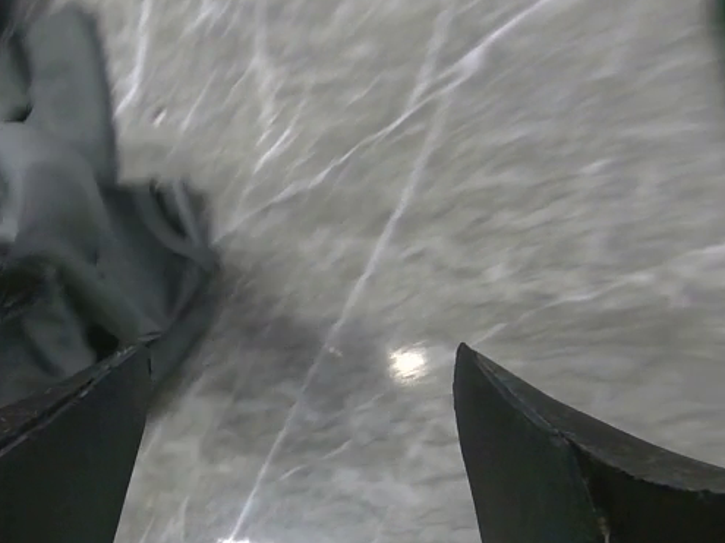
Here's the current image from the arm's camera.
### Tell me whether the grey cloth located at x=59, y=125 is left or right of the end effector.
Left

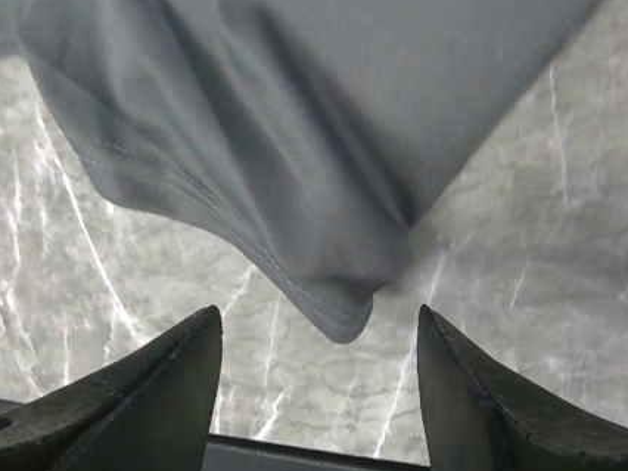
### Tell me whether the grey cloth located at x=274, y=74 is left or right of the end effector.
Left

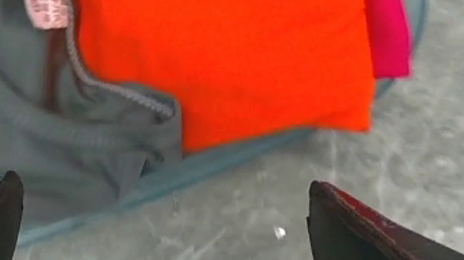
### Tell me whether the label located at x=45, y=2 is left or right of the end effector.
Left

